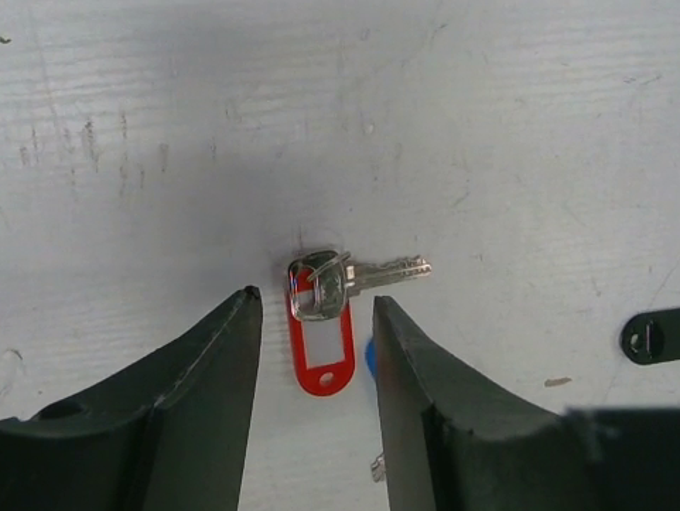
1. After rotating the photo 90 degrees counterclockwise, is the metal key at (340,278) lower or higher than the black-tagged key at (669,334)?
Lower.
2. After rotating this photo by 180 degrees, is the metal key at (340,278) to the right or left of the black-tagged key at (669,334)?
Right.
